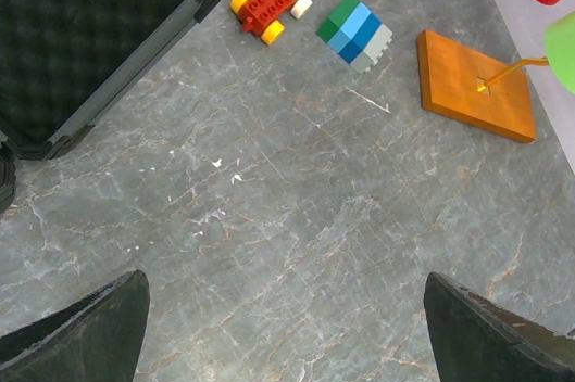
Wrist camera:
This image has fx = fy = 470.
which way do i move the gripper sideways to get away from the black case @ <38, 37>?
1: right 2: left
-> 1
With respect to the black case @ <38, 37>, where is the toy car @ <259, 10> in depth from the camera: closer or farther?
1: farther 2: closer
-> 1
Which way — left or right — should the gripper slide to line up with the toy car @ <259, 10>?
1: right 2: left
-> 2
